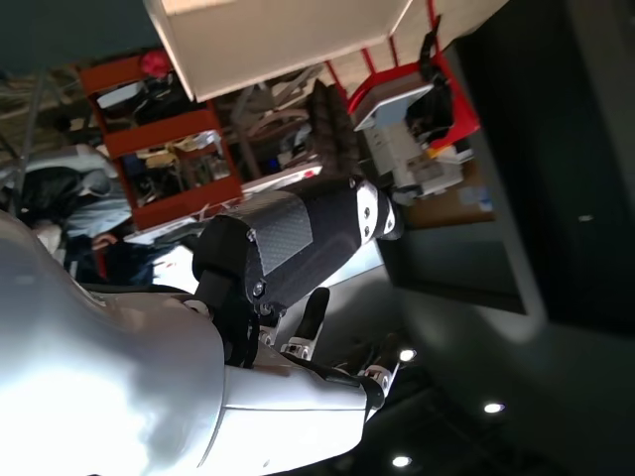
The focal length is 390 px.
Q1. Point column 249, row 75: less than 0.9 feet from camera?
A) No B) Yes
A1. A

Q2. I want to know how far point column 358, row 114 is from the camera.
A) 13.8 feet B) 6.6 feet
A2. B

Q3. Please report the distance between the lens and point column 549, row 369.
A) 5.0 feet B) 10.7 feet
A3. B

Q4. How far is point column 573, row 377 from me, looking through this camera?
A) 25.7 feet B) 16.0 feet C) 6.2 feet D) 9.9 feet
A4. D

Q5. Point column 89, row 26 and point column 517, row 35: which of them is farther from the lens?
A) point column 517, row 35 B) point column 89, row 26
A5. A

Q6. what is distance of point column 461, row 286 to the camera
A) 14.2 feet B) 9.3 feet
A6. A

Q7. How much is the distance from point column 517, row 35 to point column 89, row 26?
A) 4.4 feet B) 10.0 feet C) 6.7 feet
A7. B

